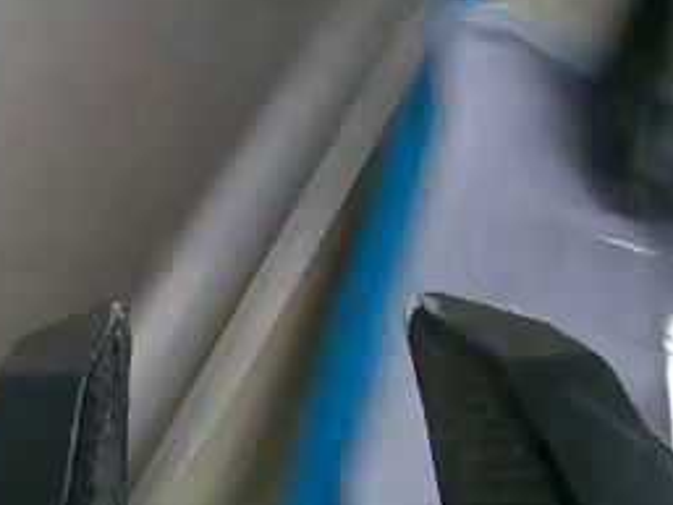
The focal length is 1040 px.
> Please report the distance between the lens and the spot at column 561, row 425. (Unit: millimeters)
The depth is 75 millimeters.
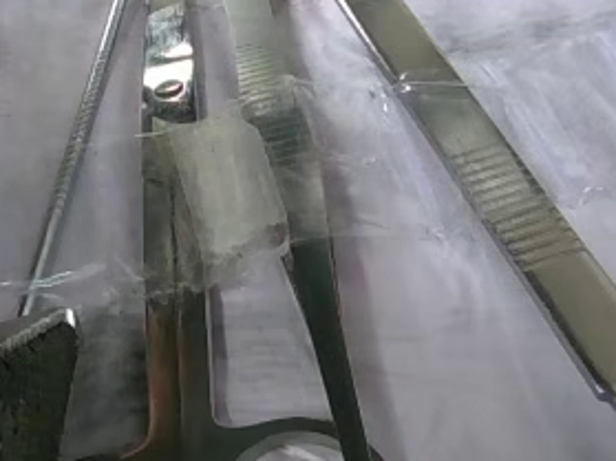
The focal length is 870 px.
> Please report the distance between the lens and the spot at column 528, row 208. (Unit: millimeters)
The depth is 117 millimeters.
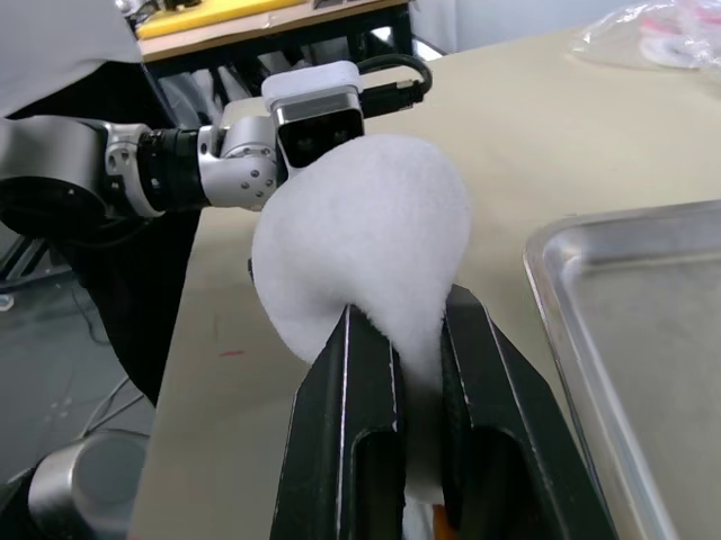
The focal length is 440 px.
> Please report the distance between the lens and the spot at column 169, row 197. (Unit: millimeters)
The depth is 320 millimeters.
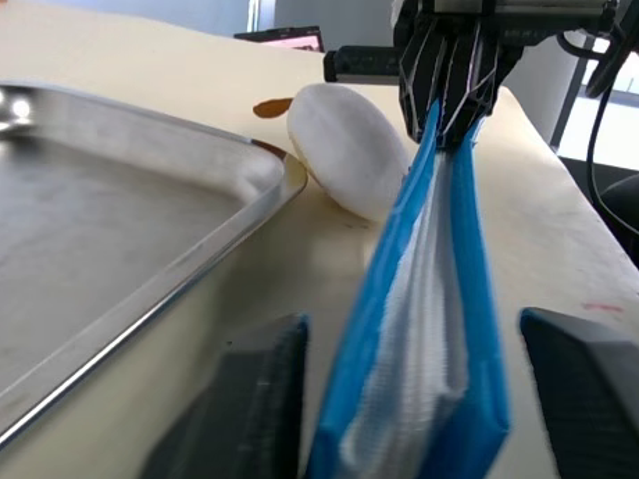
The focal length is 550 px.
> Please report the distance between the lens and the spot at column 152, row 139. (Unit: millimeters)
The depth is 313 millimeters.
